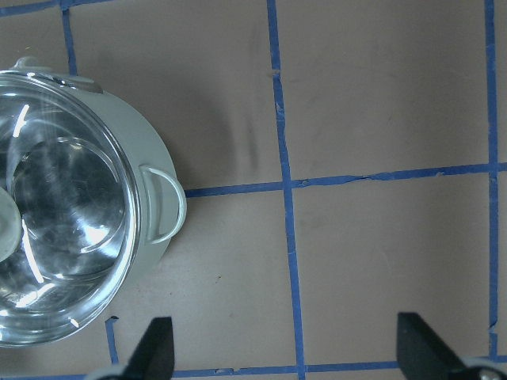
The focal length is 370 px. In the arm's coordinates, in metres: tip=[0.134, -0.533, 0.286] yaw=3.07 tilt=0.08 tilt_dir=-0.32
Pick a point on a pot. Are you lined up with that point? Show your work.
Pot: at (155, 169)
Spot straight below the gripper: (285, 221)
Offset right in the image ≈ -0.115 m
Offset up in the image ≈ 0.066 m
Image right, in the arm's axes = (cos(yaw), sin(yaw)) = (cos(3.07), sin(3.07)) = (-0.997, 0.072)
Image up, in the arm's axes = (-sin(yaw), cos(yaw)) = (-0.072, -0.997)
Move = offset right × image right + offset up × image up = -0.115 × (-0.997, 0.072) + 0.066 × (-0.072, -0.997) = (0.110, -0.074) m
New position = tip + move = (0.134, -0.533) + (0.110, -0.074) = (0.244, -0.607) m
Distance to move = √(0.110² + (-0.074)²) = 0.133 m
Lined up (within 0.02 m)? 0.133 ≥ 0.02, so no
